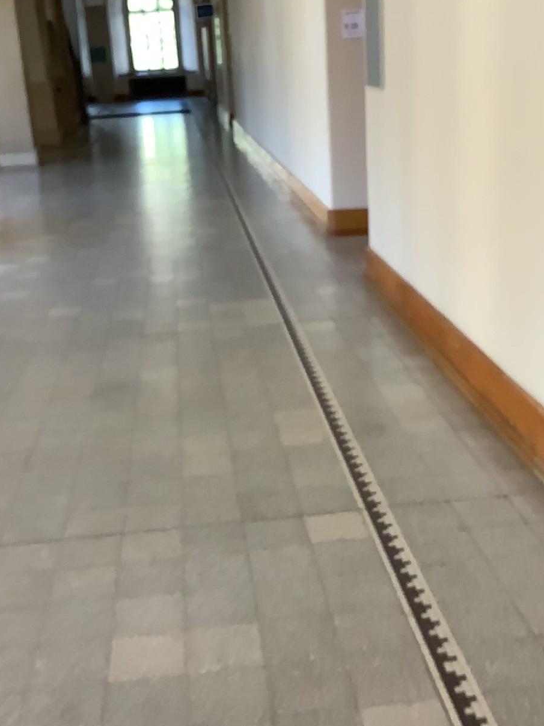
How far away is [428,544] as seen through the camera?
9.85 ft

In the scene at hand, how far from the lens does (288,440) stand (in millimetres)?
3862

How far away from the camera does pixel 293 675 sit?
2.42 metres

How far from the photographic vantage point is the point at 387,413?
4.08 meters

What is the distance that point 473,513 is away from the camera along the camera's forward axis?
3171 millimetres

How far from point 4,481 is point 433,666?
73.7 inches

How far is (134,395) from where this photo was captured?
4.45 metres

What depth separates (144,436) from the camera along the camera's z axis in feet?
13.1

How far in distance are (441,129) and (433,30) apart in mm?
469

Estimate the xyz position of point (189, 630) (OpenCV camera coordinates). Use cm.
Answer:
(-23, 73, 264)

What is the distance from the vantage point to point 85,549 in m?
3.10

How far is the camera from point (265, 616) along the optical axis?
8.81 feet

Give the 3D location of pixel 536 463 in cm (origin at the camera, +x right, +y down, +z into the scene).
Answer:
(93, 35, 341)

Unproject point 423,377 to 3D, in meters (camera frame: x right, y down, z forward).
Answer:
(0.71, 0.07, 4.51)
